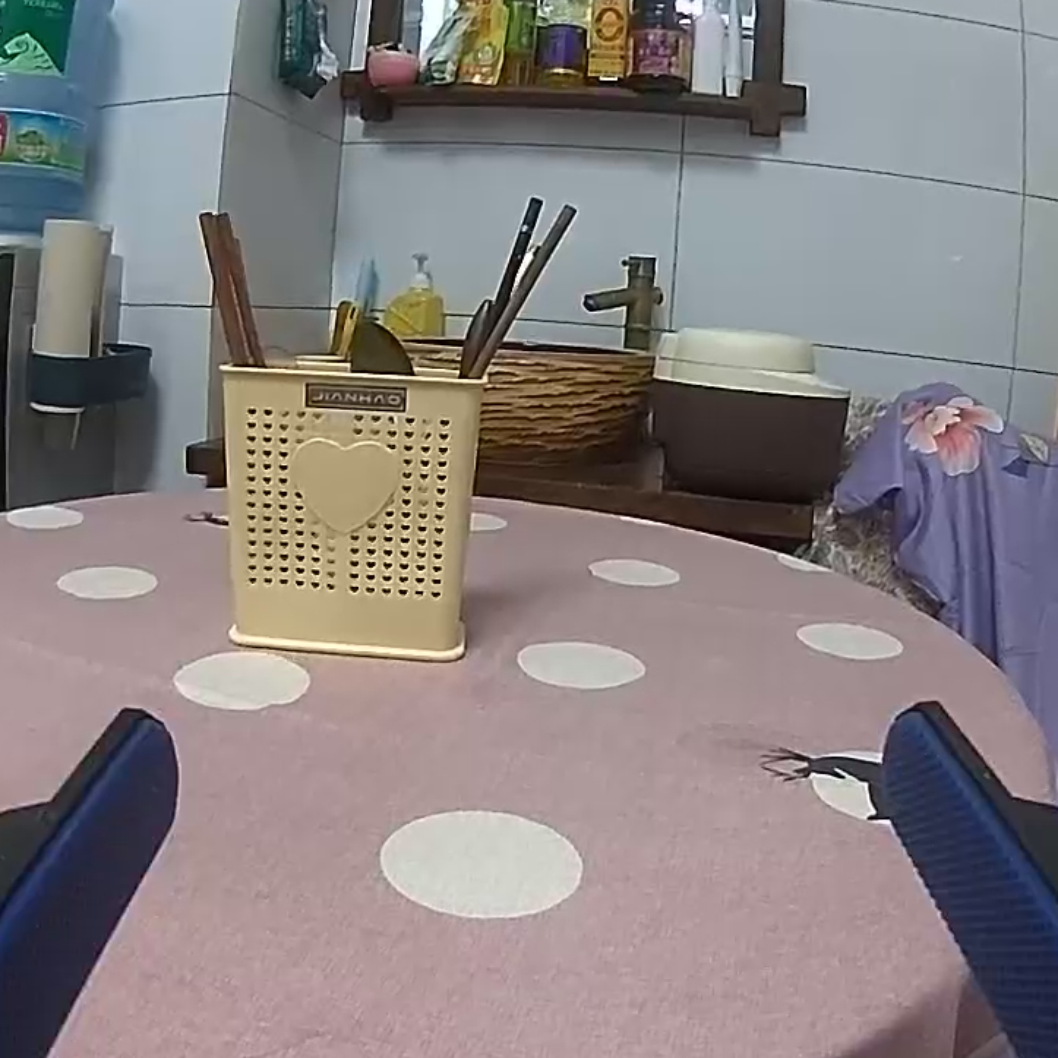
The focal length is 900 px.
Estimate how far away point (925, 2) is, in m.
1.291
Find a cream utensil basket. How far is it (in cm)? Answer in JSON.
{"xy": [351, 474], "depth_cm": 46.6}
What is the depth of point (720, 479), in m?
1.006
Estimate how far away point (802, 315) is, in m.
1.418
